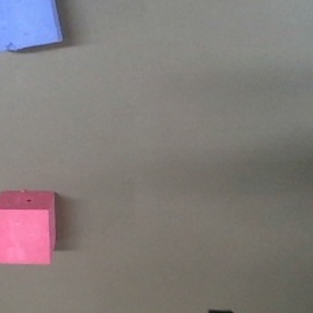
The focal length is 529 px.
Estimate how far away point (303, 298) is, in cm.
60.3
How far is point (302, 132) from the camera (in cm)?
56.4
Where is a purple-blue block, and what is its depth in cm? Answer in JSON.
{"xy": [22, 15], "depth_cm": 49.1}
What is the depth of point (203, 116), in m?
0.56
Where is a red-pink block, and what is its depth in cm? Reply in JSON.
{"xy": [22, 226], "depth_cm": 53.4}
